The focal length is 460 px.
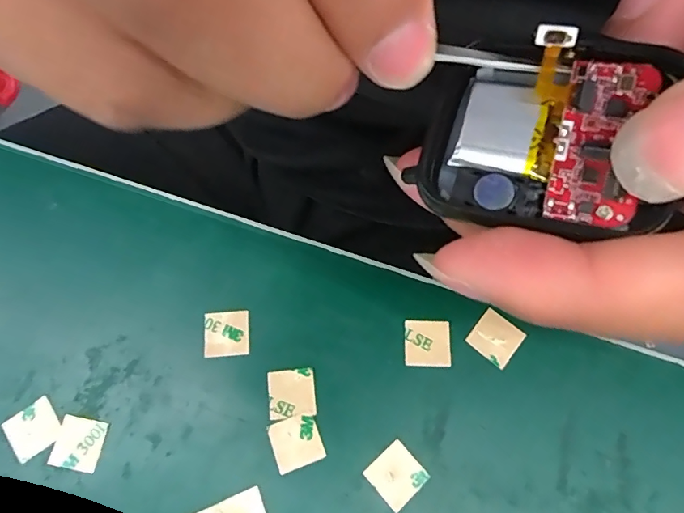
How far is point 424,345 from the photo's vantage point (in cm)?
15.6

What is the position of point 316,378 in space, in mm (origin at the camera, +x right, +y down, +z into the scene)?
(-9, 41, 153)

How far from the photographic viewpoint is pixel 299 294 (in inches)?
6.42

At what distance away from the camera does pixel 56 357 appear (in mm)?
157

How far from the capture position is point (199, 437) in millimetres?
147

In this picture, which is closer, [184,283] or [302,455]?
[302,455]

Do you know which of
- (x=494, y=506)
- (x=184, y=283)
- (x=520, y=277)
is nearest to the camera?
(x=520, y=277)

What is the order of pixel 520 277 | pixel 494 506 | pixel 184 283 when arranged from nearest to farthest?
pixel 520 277 < pixel 494 506 < pixel 184 283

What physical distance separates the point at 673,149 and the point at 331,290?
0.113 meters

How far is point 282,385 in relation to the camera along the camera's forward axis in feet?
0.500

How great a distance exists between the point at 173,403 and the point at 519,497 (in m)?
0.113

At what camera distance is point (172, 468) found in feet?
0.473

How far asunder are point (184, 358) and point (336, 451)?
0.195 feet

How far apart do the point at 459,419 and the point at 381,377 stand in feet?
0.093

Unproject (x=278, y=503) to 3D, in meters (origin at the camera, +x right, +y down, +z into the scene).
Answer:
(-0.020, 0.076, 0.141)

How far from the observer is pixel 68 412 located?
0.150 meters

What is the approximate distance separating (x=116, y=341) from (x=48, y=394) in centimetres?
2.7

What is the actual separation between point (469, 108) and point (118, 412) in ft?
0.461

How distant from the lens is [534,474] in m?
0.143

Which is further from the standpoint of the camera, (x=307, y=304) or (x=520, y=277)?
(x=307, y=304)

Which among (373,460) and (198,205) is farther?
(198,205)

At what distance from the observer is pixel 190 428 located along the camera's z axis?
148 mm

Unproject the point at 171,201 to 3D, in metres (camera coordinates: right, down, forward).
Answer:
(-0.065, -0.021, 0.175)
